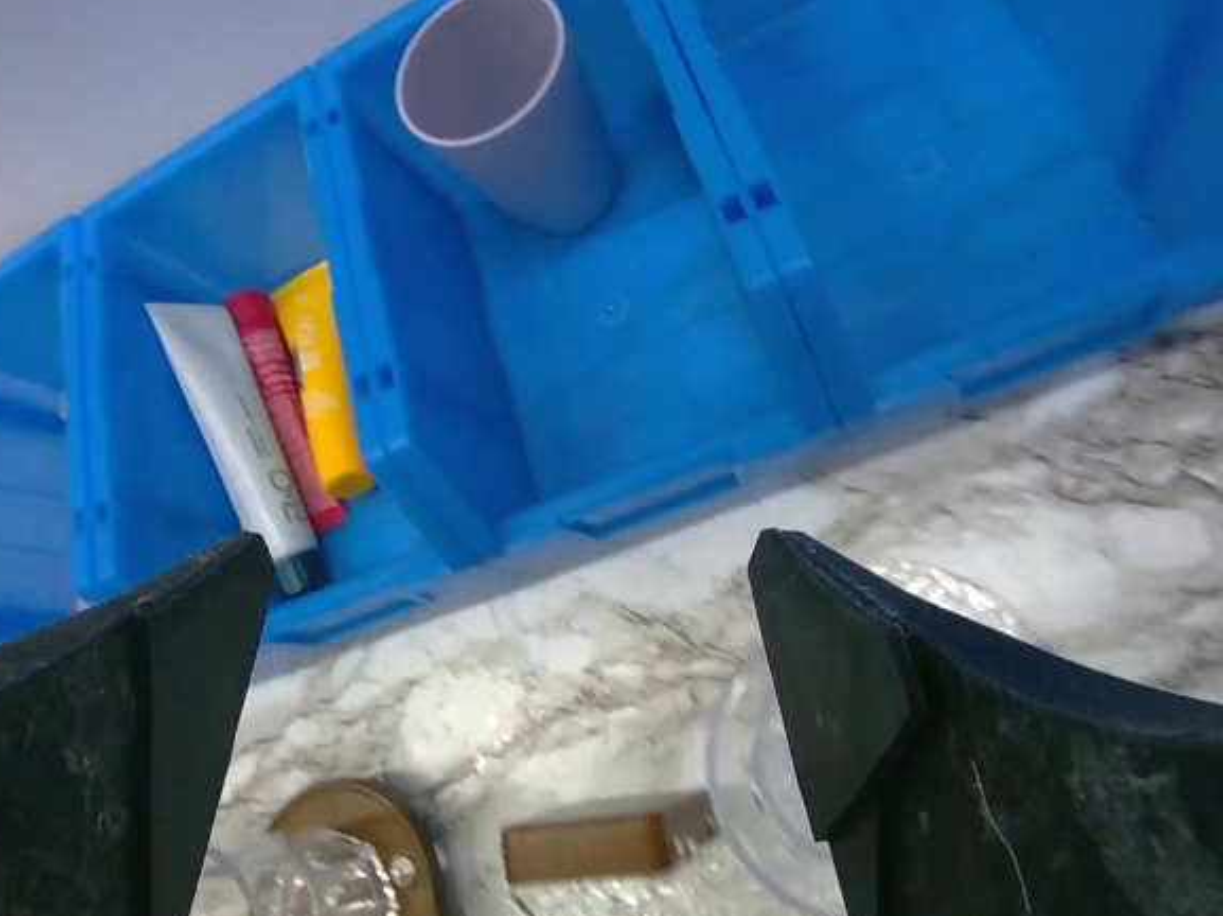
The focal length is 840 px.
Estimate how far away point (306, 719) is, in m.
0.425
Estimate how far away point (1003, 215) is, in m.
0.345
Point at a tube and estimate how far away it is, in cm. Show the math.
Location: (198, 338)
Endpoints: (213, 453), (271, 428)
Size in pixels = √((271 - 213)² + (453 - 428)²) = 63 px
True size ≈ 3.2 cm
Distance = focal length · true size / size in pixels = 840 · 3.2 / 63 = 42.7 cm
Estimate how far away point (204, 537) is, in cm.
40.4
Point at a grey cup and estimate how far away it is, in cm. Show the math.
Location: (490, 87)
Endpoints: (431, 147), (589, 85)
Size in pixels = √((589 - 431)² + (147 - 85)²) = 170 px
True size ≈ 7.2 cm
Distance = focal length · true size / size in pixels = 840 · 7.2 / 170 = 35.6 cm
